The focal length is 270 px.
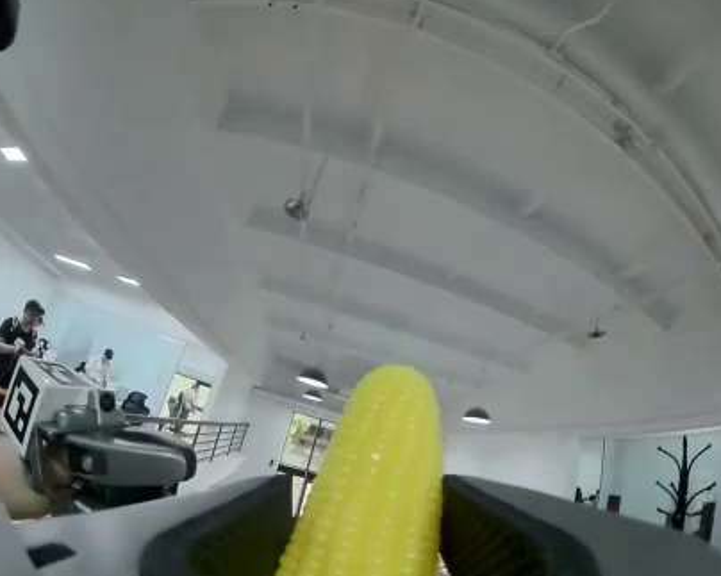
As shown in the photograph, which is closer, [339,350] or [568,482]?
[568,482]

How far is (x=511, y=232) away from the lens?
2.46 metres

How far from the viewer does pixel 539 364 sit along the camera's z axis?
453.3 cm

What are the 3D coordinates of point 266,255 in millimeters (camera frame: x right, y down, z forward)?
(-1384, -498, 3974)

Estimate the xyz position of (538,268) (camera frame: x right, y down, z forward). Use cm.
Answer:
(195.9, -28.1, 270.6)

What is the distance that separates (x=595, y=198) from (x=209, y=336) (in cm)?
478.0

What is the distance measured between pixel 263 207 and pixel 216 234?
2.291 ft

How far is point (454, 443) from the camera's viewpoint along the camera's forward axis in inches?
252.61

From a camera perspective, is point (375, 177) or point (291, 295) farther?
point (291, 295)

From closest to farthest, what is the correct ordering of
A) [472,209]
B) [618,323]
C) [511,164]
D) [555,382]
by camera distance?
[511,164], [472,209], [618,323], [555,382]

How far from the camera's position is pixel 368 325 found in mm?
4821

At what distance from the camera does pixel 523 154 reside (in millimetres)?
1797

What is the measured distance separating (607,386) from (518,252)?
2.74 m

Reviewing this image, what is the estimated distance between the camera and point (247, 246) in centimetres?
388.8

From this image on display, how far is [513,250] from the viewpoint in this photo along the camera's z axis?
2637mm

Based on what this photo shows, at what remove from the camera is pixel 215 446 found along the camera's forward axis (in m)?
4.38

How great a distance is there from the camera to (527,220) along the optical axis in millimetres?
2275

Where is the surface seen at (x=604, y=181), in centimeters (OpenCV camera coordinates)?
(184.6, -92.1, 164.8)

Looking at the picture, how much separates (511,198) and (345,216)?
5.427 feet

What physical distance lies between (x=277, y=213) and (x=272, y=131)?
1.06 meters

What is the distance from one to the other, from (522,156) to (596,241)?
1203mm

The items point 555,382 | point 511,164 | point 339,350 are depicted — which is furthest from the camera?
point 339,350

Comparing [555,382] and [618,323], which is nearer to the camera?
[618,323]
